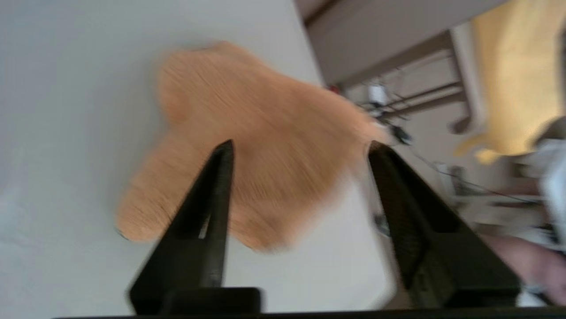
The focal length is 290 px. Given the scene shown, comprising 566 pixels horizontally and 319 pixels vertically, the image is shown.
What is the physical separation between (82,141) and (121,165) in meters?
0.028

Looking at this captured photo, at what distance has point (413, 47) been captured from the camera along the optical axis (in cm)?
47.5

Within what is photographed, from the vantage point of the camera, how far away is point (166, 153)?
0.210 metres

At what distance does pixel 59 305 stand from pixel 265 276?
0.148 metres

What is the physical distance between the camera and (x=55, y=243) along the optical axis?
0.600ft

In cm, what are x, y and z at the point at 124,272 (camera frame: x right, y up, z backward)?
(-11.4, -8.0, -20.2)

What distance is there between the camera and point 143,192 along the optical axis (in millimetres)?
199

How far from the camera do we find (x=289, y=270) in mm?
267

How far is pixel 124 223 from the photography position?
19.4 centimetres

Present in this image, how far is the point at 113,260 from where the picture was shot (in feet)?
0.652

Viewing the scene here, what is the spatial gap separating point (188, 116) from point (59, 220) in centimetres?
10.8

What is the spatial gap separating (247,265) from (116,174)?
0.423 feet

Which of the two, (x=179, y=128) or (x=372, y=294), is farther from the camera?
(x=372, y=294)

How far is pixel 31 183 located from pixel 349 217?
26.2 cm

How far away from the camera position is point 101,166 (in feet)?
0.648

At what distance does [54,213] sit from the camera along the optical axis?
0.183 metres

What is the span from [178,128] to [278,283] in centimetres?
16.2

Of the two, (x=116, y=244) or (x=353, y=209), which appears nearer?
(x=116, y=244)

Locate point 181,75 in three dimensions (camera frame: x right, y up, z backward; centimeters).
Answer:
(-7.8, 6.5, -21.7)

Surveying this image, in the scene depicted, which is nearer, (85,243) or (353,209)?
(85,243)

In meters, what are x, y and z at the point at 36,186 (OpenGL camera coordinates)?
(-0.157, -0.016, -0.179)
